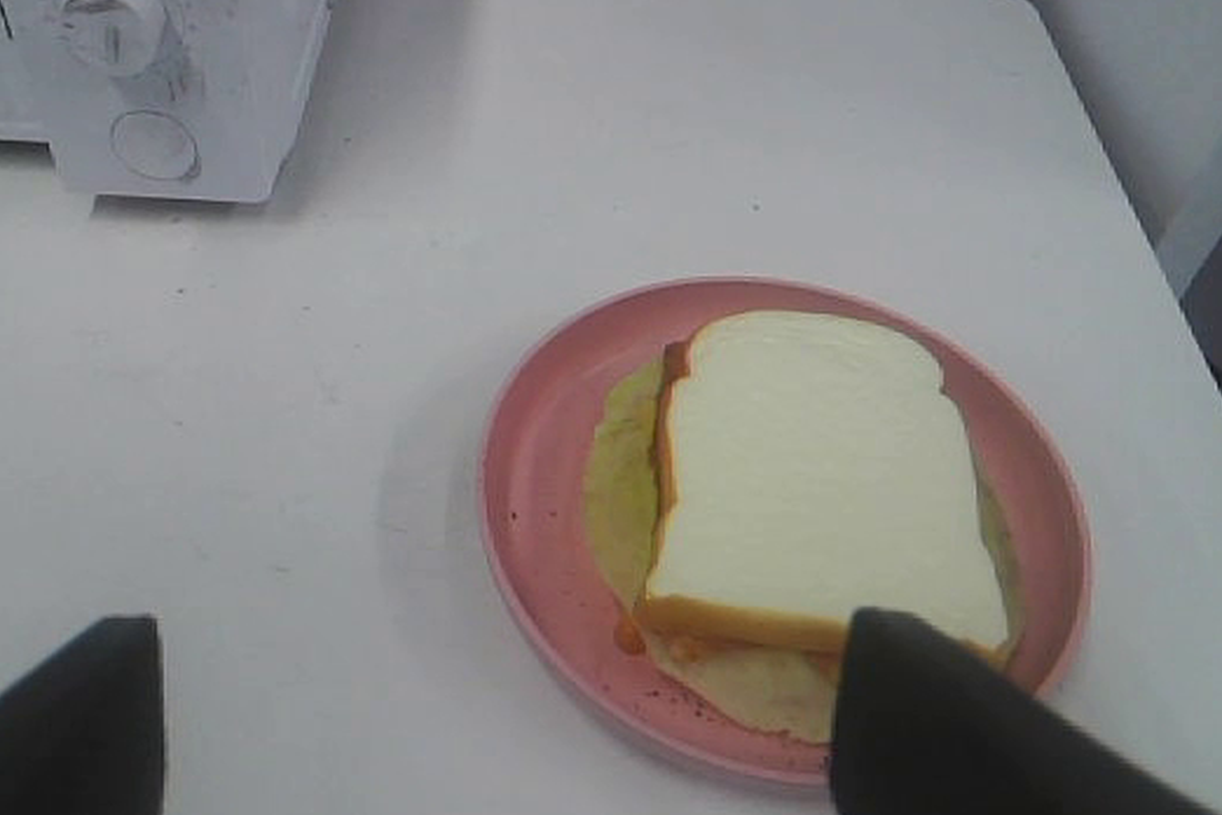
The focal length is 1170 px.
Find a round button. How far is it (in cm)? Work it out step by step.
Position in the image: (155, 146)
Endpoints: (113, 145), (195, 145)
Size in the image = 195 - 113 = 82 px
Physical size: about 3.5 cm
Distance = focal length * physical size / size in the image = 1170 * 3.5 / 82 = 49.9 cm
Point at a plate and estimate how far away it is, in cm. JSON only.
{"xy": [539, 432], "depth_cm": 44.4}
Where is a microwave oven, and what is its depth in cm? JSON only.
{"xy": [129, 22], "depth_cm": 44.3}
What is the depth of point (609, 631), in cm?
39.2
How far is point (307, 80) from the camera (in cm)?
58.7
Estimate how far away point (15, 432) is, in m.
0.46
